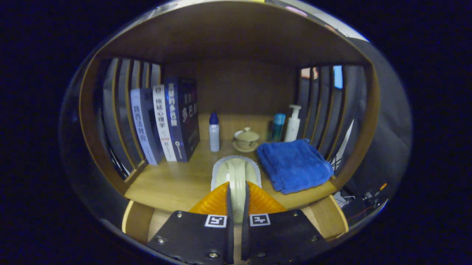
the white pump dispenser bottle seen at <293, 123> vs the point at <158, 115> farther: the white pump dispenser bottle seen at <293, 123>
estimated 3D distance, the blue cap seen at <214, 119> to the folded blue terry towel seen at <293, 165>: 27.0 cm
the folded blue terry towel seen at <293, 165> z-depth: 25.6 cm
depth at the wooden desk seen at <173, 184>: 24.2 cm
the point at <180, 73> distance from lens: 35.1 cm
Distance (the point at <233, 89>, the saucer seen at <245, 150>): 25.9 cm
